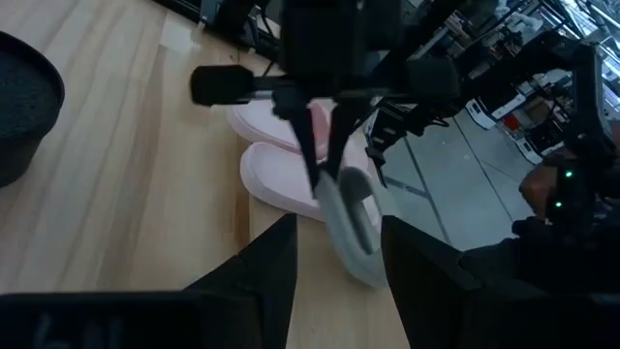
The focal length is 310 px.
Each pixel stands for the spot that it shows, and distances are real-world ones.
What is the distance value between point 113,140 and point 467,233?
9.981ft

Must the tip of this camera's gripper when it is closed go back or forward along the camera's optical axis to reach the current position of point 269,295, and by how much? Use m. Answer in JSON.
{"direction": "back", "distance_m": 0.046}

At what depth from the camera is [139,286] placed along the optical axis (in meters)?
0.30

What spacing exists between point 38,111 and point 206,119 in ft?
0.81

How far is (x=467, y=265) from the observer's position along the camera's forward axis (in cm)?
7.0

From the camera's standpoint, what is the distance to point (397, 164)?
9.220 feet

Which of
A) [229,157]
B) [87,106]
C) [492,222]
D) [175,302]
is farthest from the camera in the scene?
[492,222]

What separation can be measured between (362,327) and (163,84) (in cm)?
44.3

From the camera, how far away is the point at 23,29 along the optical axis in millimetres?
386

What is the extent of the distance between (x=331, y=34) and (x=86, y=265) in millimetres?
296

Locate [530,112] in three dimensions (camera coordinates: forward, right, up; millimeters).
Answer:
(5005, 3515, 1046)

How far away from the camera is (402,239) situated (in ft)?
0.28

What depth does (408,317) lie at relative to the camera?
8.4 centimetres

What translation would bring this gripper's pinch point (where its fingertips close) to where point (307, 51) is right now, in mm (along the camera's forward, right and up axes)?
(61, -13, 88)

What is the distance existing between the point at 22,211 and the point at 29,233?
22mm

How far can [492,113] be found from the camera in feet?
16.77

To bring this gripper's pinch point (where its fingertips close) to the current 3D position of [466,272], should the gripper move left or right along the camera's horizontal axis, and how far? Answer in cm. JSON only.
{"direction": "right", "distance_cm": 2.3}

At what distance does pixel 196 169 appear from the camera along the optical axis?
0.42m

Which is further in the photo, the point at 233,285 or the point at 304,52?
the point at 304,52

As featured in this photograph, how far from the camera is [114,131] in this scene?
381 mm

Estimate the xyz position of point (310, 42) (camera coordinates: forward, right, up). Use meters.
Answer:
(0.168, -0.001, 0.073)

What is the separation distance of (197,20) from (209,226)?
452mm

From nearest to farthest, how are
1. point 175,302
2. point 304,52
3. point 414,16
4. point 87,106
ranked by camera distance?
point 175,302 → point 304,52 → point 87,106 → point 414,16

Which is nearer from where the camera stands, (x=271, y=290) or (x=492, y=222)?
(x=271, y=290)

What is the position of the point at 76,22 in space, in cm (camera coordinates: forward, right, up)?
(44.2, -33.6, 22.1)

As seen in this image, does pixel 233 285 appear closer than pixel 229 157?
Yes

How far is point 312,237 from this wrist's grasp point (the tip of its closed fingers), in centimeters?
31.1
